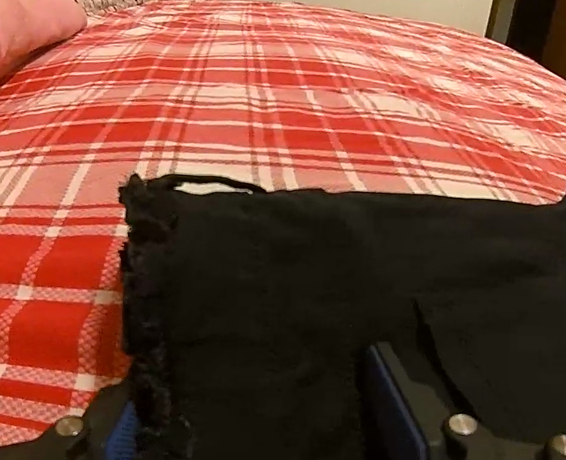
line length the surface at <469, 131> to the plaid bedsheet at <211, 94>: 253 mm
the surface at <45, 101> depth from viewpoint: 300 mm
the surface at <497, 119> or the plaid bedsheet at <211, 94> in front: the plaid bedsheet at <211, 94>
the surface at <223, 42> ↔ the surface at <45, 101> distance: 281 mm
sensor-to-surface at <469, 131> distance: 340 mm
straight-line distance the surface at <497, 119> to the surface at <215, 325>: 458 mm
